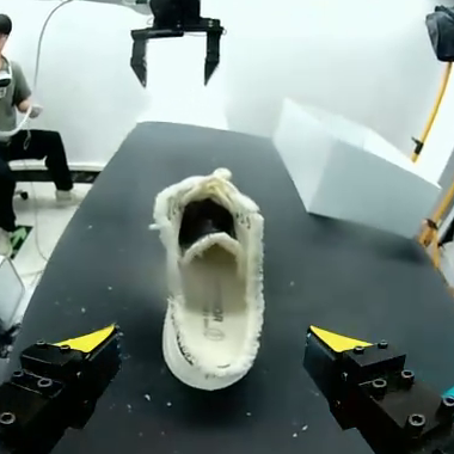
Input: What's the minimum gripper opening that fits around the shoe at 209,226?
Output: About 0.072 metres
